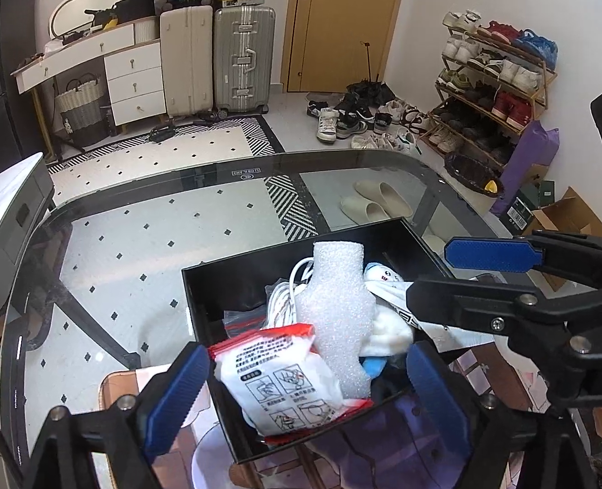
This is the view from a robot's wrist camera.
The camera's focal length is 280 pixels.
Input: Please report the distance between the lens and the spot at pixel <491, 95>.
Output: Around 109.9 centimetres
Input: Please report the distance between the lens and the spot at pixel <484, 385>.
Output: Around 18.9 centimetres
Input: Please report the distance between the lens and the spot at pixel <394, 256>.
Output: Around 23.5 centimetres
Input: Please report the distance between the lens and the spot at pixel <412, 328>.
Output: Around 15.2 centimetres
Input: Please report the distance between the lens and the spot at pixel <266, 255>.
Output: Around 17.8 centimetres
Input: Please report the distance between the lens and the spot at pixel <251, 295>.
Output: Around 20.4 centimetres
